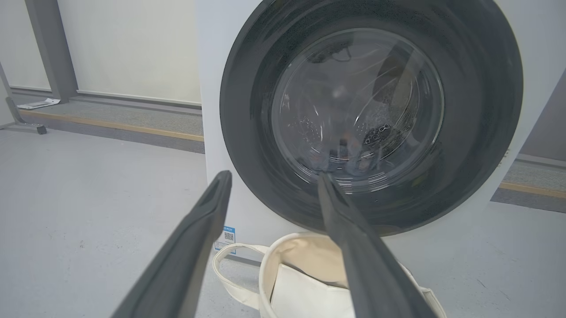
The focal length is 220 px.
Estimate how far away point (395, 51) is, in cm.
35.5
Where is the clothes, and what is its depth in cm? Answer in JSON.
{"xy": [349, 157], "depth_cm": 48.1}
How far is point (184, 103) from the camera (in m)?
1.53
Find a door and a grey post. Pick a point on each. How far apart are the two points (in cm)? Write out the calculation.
Door: at (478, 110), depth ~ 33.1 cm
Grey post: at (51, 48), depth ~ 145.0 cm
Offset across the image ~ 206.2 cm
Depth offset = 145.0 - 33.1 = 111.9 cm
Distance = sqrt(offset across the image**2 + depth offset**2) = sqrt(206.2**2 + 111.9**2) = 234.6 cm
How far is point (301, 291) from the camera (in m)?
0.49
